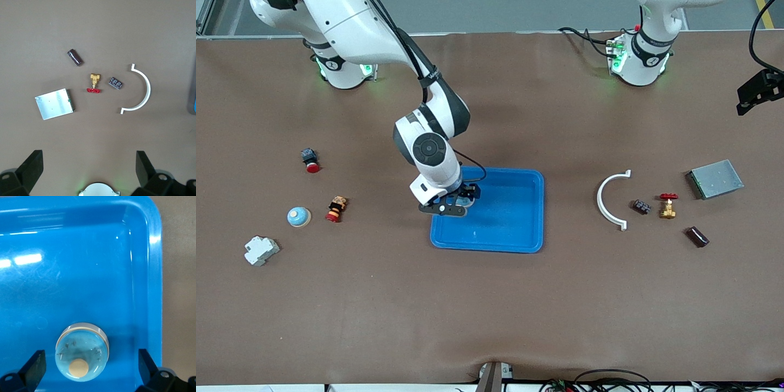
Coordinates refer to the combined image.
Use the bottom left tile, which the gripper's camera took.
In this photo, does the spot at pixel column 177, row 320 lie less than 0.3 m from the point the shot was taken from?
Yes
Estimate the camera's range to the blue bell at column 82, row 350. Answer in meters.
Roughly 0.163 m
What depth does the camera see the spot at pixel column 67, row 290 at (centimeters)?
Roughly 18.6 cm
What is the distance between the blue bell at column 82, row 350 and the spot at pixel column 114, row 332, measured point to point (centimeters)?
Roughly 4.8 cm
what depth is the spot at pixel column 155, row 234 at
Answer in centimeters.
Roughly 14.3 cm
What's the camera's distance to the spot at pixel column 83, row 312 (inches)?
Roughly 7.5 in
